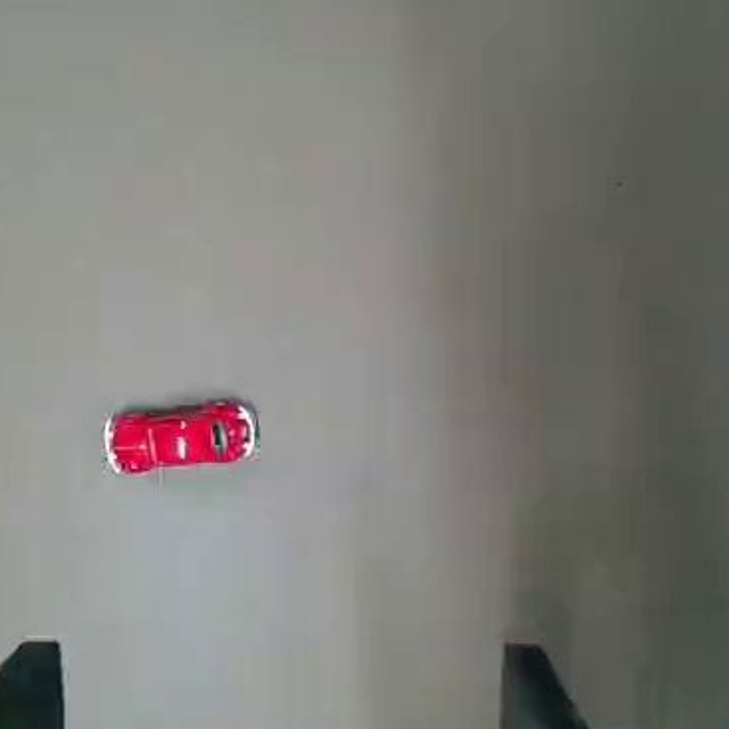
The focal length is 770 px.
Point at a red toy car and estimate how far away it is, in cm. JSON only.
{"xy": [215, 432], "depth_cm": 58.9}
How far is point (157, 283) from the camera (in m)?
0.602
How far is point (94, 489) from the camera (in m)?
0.626
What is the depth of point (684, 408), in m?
0.613
